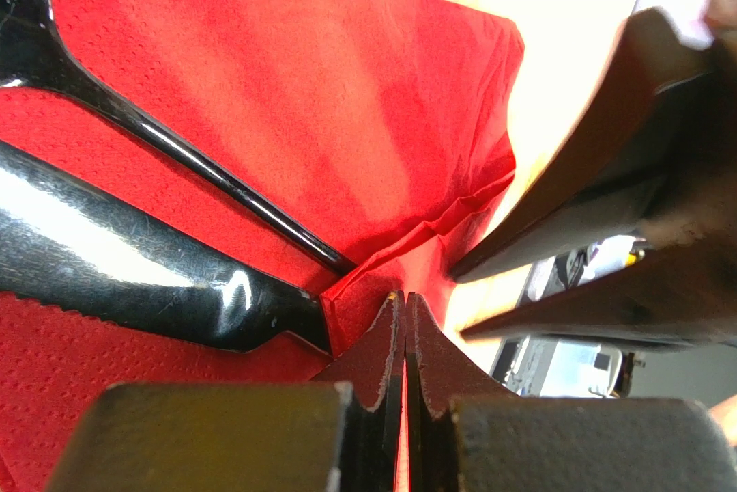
Hey, the gripper's getting a bit close to the slim handle at (220, 184) — which way should it scoot sideways to back off? Answer: Right.
hey, is the gripper to the right of the napkin at (354, 102) right now? Write 1 for yes and 0 for no. Answer: 1
With respect to the picture, does the napkin at (354, 102) head down or up to reach the slim handle at (220, 184)? Answer: Down.
Assess: does a 4 centimetres forward motion of the gripper take the fingertips past the napkin at (354, 102)? Write 1 for yes and 0 for no. Answer: 1
